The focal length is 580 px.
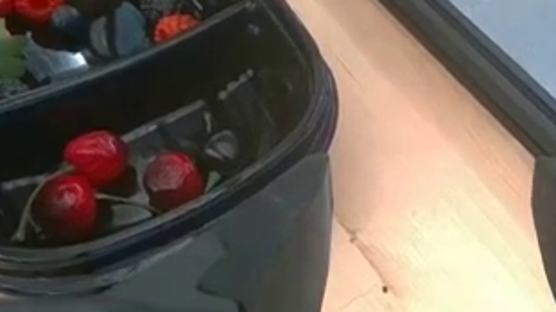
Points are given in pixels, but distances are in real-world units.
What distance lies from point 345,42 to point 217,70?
2.92 inches

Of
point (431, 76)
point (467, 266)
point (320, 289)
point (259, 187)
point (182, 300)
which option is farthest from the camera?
point (431, 76)

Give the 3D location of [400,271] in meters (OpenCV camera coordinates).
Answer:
(0.051, 0.048, 0.242)

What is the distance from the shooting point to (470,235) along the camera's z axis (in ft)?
0.814

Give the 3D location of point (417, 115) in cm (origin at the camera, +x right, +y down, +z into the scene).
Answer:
(7.0, -2.0, 28.4)

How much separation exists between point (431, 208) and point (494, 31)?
1423 millimetres

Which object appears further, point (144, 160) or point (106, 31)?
point (106, 31)

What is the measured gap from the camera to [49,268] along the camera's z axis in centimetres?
20.1

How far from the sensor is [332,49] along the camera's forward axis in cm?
31.1

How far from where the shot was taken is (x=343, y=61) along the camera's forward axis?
30.6 cm

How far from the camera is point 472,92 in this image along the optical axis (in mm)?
289

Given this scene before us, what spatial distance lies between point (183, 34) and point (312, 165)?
0.184m

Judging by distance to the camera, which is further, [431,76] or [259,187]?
[431,76]

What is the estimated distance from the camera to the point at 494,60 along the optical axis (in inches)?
11.11

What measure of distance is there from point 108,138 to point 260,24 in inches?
3.31

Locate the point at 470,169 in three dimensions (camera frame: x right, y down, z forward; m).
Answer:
(0.091, 0.007, 0.266)

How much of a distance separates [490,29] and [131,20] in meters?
1.409

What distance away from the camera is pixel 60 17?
1.011 feet

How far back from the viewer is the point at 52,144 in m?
0.263

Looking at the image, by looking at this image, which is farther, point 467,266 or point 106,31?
point 106,31

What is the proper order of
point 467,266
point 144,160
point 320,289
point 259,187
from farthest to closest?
point 144,160
point 467,266
point 259,187
point 320,289

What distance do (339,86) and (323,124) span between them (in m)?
0.073

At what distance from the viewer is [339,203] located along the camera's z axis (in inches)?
10.25
